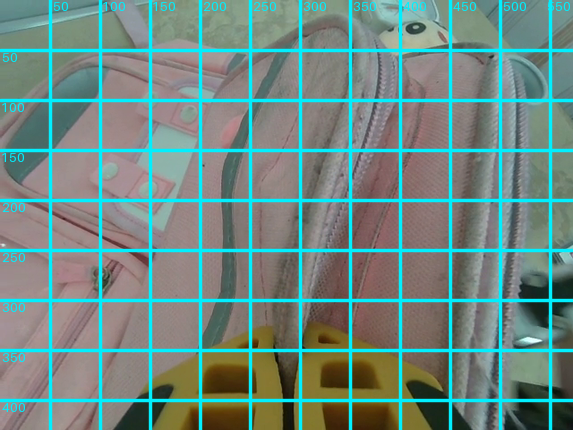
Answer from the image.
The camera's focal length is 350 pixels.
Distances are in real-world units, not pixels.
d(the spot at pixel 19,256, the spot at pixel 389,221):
0.26 meters
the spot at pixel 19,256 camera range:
0.25 meters
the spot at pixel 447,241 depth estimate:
0.09 meters
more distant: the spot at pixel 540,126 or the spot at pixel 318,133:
the spot at pixel 540,126
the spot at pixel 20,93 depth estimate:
0.32 meters
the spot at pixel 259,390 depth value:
0.06 meters
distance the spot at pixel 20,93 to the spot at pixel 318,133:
0.35 meters
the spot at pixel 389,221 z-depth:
0.10 meters
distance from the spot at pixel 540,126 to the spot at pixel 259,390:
0.63 meters
